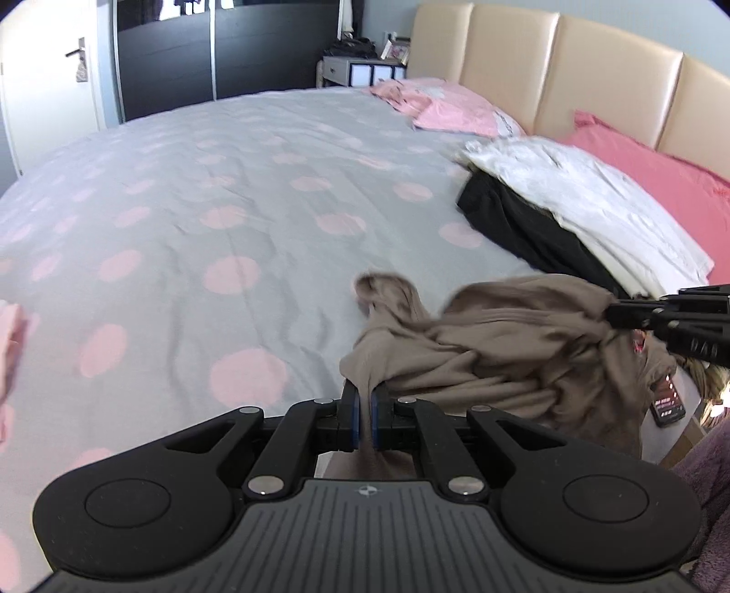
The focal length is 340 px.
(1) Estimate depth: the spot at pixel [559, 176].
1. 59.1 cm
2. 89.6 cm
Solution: 1
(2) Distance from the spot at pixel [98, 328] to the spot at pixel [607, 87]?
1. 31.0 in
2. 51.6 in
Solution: 2
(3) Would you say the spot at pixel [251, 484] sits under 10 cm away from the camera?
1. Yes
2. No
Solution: 1
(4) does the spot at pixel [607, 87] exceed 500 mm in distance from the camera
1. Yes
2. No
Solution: 1
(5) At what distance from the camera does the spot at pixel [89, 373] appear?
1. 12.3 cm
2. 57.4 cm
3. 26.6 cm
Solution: 3
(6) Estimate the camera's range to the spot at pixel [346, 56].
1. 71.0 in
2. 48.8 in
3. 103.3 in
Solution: 1
